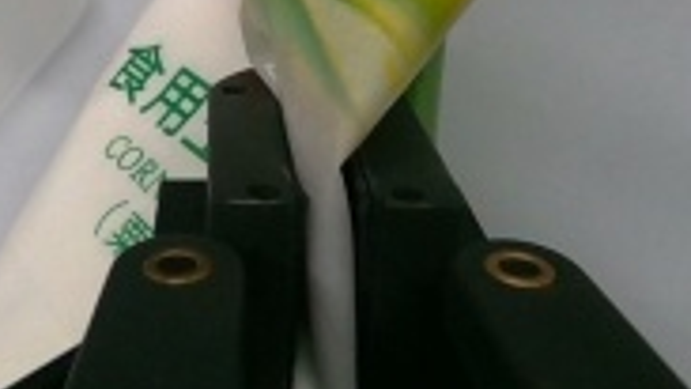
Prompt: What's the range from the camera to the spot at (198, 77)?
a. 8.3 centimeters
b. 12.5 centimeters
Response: b. 12.5 centimeters

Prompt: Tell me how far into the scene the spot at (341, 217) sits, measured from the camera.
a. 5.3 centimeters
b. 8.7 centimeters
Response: b. 8.7 centimeters

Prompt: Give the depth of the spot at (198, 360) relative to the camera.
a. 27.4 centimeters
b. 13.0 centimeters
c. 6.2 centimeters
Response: c. 6.2 centimeters

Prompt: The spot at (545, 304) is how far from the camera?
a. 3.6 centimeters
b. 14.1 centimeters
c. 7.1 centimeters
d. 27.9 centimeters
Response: c. 7.1 centimeters

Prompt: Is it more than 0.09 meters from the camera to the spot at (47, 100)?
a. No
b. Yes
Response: b. Yes

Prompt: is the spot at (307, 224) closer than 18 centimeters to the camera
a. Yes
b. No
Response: a. Yes

